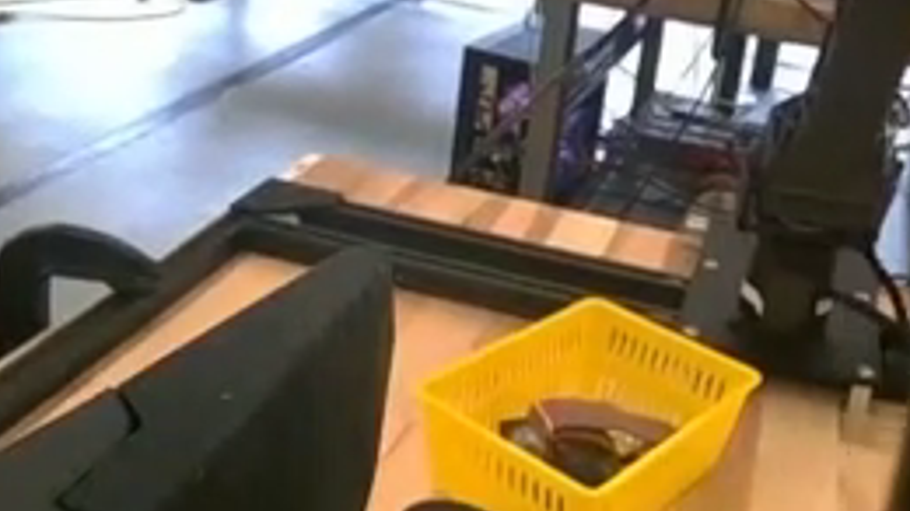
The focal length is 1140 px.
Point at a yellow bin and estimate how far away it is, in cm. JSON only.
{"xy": [596, 355], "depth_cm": 64.3}
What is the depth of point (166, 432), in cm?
6.7
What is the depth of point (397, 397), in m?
0.632
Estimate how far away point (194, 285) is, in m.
0.709
